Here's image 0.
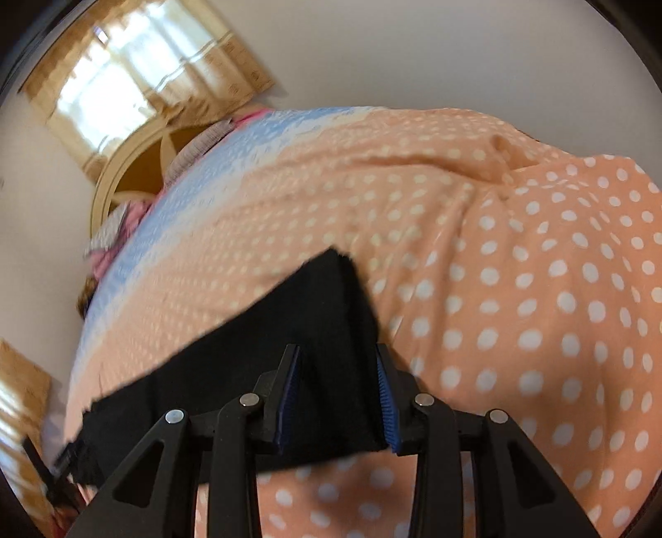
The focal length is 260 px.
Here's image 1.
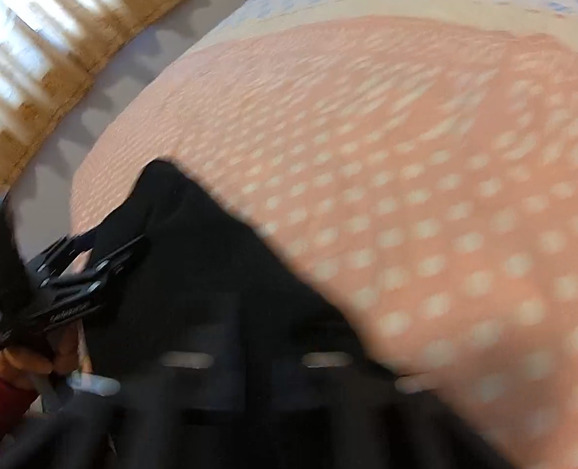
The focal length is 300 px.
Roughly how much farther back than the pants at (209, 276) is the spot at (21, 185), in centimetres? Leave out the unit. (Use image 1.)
91.5
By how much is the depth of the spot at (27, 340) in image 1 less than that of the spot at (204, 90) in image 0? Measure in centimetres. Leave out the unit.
105.6
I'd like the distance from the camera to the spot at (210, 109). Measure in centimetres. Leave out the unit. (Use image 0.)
130.2
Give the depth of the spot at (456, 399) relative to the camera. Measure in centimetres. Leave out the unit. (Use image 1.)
8.9
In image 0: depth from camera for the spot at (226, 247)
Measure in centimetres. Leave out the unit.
26.4
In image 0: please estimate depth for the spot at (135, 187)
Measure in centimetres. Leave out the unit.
135.4
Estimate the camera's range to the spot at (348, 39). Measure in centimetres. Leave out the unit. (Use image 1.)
26.8
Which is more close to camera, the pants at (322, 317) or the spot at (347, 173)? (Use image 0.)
pants at (322, 317)
